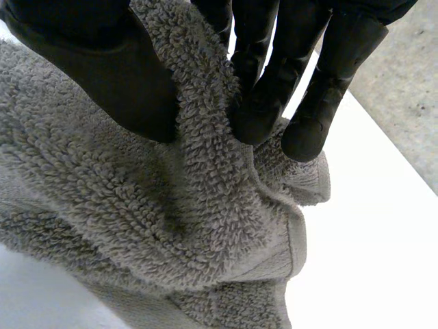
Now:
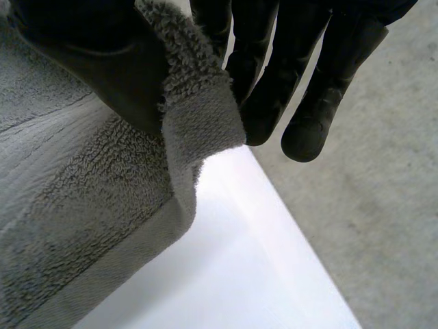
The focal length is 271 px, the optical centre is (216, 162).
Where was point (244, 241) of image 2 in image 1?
[392, 213]
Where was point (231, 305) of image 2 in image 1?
[402, 294]
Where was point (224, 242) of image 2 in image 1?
[372, 213]
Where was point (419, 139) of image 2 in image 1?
out of view
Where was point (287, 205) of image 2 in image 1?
[419, 172]
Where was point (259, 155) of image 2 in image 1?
[376, 112]
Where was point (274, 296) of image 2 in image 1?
out of view
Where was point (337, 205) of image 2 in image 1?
out of view
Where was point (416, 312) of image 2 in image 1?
out of view
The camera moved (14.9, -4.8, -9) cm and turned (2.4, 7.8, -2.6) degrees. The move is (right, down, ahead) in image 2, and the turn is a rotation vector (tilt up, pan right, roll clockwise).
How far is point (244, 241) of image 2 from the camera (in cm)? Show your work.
Match in image 1: (392, 213)
Lens distortion: small
With the camera's turn undone = (392, 213) rotated by (-2.4, -7.8, 2.6) degrees = (342, 227)
Shift in x = 342 - 244 = 98 px
Pixels from centre = 342 - 216 = 126 px
Depth = (focal length * move right - pixels from centre * move ahead) / shift = (271 * 14.9 - 126 * (-9)) / 98 = (4037.9 - (-1134)) / 98 = 5171.9 / 98 = 52.8 cm
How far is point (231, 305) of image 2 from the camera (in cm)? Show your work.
Match in image 1: (402, 294)
Lens distortion: small
With the camera's turn undone = (402, 294) rotated by (-2.4, -7.8, 2.6) degrees = (349, 305)
Shift in x = 349 - 231 = 118 px
Pixels from centre = 349 - 216 = 133 px
Depth = (focal length * move right - pixels from centre * move ahead) / shift = (271 * 14.9 - 133 * (-9)) / 118 = (4037.9 - (-1197)) / 118 = 5234.9 / 118 = 44.4 cm
